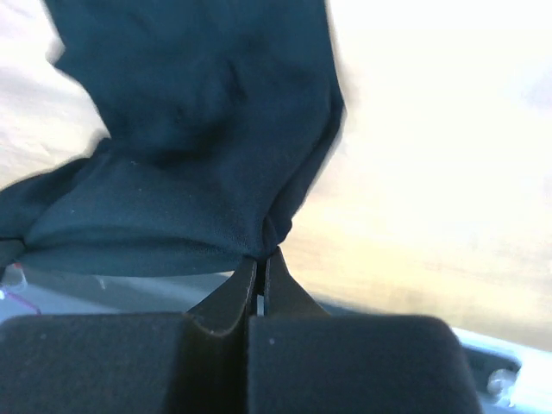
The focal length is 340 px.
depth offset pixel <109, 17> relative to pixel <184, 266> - 13.2 centimeters
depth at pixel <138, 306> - 47.7 centimeters
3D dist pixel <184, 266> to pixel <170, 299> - 32.8 centimeters
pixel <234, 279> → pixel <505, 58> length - 26.9 centimeters
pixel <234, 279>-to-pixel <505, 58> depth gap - 14.4 centimeters
